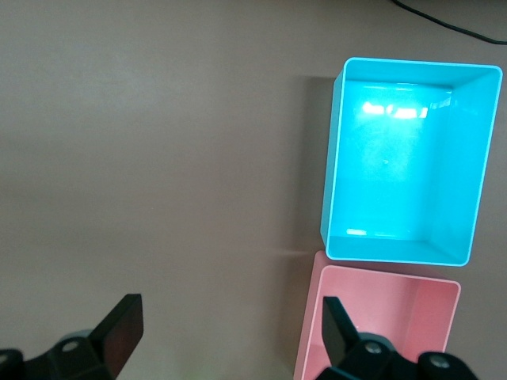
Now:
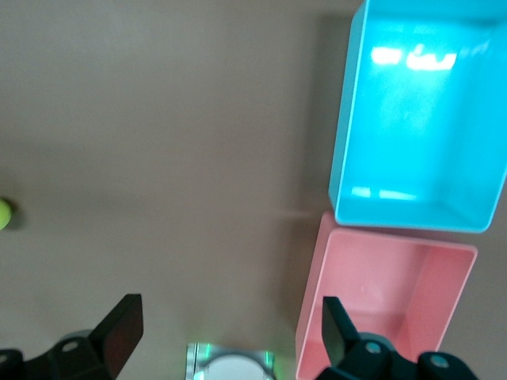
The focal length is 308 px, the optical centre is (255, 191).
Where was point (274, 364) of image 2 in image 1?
out of view
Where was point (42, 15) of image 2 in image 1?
[111, 180]
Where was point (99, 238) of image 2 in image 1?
hidden
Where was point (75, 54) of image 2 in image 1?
[126, 201]
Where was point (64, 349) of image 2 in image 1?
on the gripper
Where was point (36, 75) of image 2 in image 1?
[97, 214]
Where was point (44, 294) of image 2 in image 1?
out of view
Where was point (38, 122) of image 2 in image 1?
[89, 245]
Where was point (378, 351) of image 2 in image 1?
on the gripper
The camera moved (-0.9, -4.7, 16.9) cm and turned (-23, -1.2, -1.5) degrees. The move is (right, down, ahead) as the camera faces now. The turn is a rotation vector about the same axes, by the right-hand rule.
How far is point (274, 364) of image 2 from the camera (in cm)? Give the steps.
Match in image 1: out of view, so can't triangulate
Depth by eye ≈ 59.8 cm
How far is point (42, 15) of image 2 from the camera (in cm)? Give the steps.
Match in image 1: (111, 180)
Lens distortion: small
Without the rotation = (111, 180) rotated by (23, 1.2, 1.5) degrees = (106, 44)
Shift in x = 106 - 42 = 64 px
Pixels from centre = 106 - 255 = -149 px
Depth = (focal length × move right - pixels from centre × move ahead) / shift = (308 × (-0.9) - (-149) × 16.9) / 64 = (-277.2 - (-2518.1)) / 64 = 2240.9 / 64 = 35.0 cm
